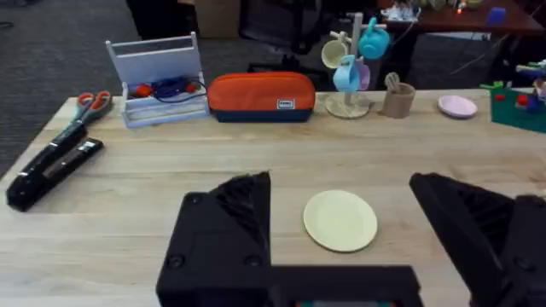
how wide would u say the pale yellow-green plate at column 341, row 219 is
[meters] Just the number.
0.117

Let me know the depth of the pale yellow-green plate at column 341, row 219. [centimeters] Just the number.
49.5

